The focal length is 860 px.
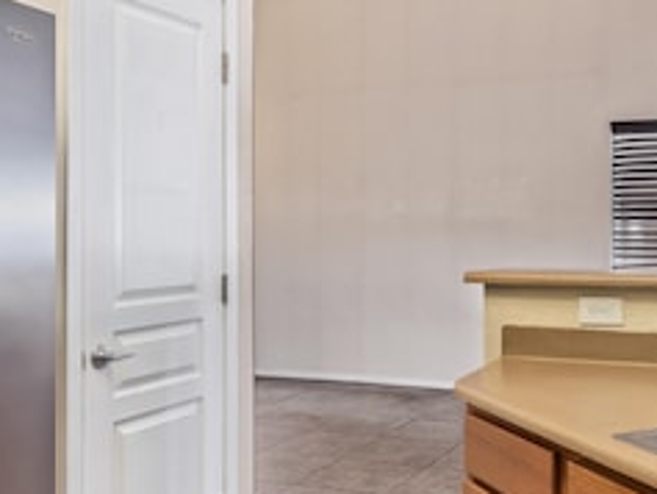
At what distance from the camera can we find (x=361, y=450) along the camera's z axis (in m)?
4.96

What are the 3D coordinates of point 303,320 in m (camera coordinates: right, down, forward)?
(-0.17, 0.60, 7.16)

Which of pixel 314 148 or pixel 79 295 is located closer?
pixel 79 295

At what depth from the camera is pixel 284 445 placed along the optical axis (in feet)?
16.9

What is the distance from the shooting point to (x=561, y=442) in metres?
1.53

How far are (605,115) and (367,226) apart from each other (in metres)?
2.06

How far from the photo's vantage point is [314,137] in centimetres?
708

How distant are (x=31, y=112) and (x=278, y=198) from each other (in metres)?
5.23

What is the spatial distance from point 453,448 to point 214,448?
234 cm

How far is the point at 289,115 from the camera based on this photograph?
283 inches

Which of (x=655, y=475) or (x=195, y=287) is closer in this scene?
(x=655, y=475)

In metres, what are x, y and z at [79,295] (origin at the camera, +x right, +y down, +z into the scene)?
(-0.64, 0.13, 2.39)

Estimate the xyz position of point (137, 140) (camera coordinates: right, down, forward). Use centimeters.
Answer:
(-54, -31, 261)

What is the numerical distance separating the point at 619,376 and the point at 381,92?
4963mm

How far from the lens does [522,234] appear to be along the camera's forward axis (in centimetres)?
614

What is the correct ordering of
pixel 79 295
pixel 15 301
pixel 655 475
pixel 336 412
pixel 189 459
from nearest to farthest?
pixel 655 475 → pixel 15 301 → pixel 79 295 → pixel 189 459 → pixel 336 412

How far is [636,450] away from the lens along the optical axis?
1.35m

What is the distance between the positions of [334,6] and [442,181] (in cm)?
170

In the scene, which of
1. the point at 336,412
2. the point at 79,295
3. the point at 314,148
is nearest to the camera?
the point at 79,295

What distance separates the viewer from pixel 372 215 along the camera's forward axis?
681 cm

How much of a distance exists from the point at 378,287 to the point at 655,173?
232cm

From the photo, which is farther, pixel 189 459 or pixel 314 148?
pixel 314 148

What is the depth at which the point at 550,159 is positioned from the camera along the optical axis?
603 cm
